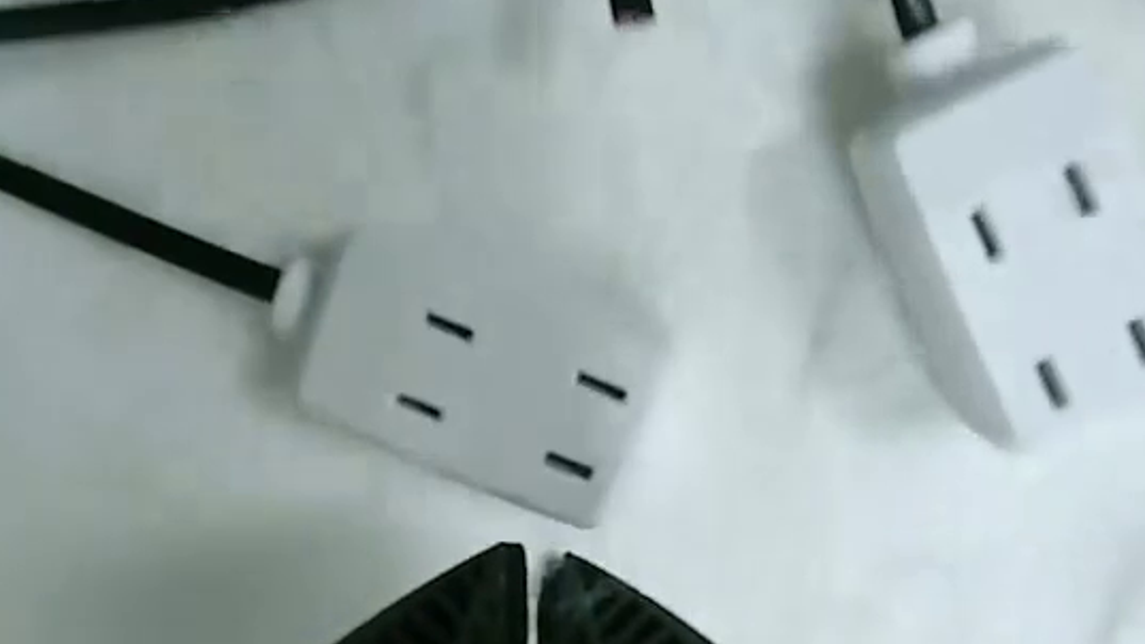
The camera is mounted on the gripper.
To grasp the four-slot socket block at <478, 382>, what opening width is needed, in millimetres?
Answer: 40 mm
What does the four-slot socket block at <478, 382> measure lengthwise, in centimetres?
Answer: 5.6 cm
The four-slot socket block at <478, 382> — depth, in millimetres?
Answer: 159 mm
